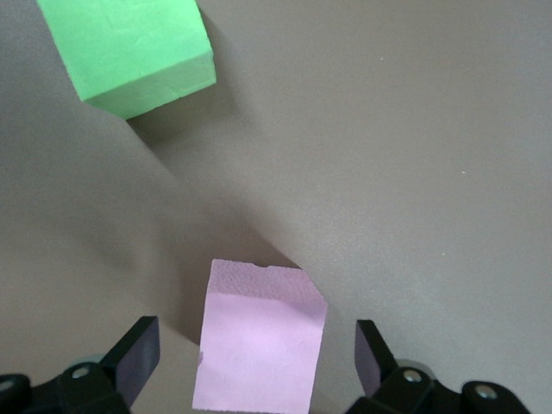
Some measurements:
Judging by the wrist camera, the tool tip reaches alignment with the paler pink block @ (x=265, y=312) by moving up.
